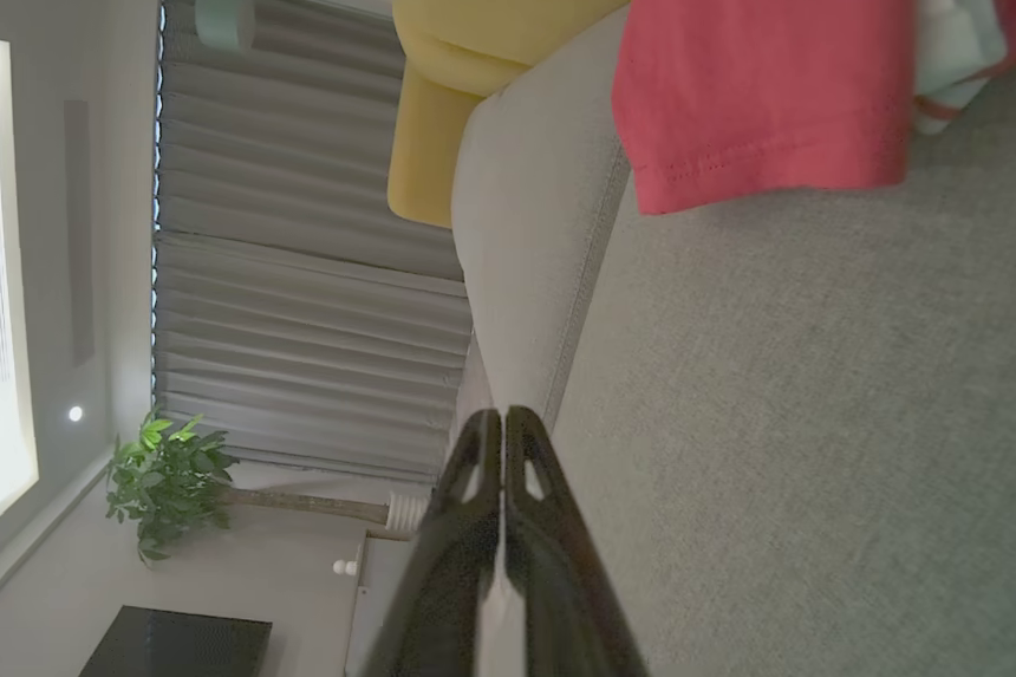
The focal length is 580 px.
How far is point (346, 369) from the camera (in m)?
4.028
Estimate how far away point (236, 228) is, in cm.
362.4
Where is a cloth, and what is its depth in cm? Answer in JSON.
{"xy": [766, 95], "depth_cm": 17.0}
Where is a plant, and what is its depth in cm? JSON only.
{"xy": [168, 470], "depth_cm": 327.2}
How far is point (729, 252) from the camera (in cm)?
23.2
